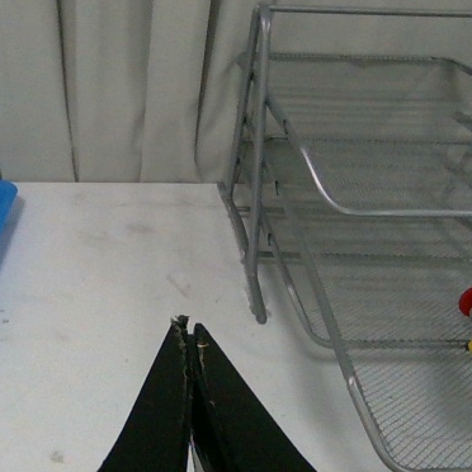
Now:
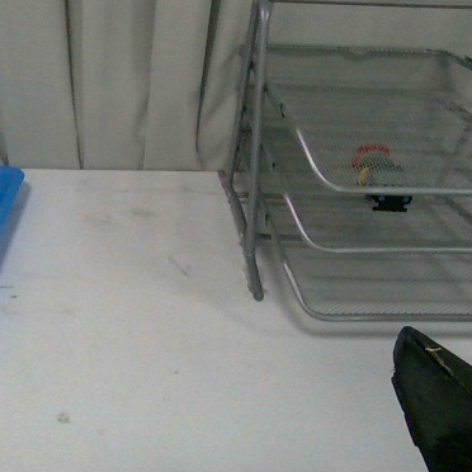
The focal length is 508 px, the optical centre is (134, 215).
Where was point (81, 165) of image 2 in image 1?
[77, 178]
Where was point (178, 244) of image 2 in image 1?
[177, 262]
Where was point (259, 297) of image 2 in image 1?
[262, 320]
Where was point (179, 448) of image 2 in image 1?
out of view
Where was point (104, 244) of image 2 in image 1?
[100, 263]
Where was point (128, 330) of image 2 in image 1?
[126, 358]
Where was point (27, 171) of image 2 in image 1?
[20, 185]
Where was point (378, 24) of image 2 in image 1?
[383, 32]
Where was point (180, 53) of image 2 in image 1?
[178, 63]
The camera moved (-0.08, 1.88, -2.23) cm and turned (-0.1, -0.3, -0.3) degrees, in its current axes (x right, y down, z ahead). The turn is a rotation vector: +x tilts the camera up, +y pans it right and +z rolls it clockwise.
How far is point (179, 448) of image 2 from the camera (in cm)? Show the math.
Match in image 1: out of view, so can't triangulate
Estimated depth ≈ 36.5 cm
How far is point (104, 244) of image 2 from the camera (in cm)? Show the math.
Match in image 1: (100, 263)
Lens distortion: small
With the camera's turn undone = (100, 263) rotated by (0.1, 0.3, 0.3) degrees = (102, 262)
Shift in y = 262 − 244 = 18 px
Pixels from centre = 262 − 215 = 47 px
Depth = (focal length × move down − pixels from centre × move ahead) / shift = (508 × 1.88 − 47 × (-2.23)) / 18 = (955.04 − (-104.81)) / 18 = 1059.85 / 18 = 58.9 cm
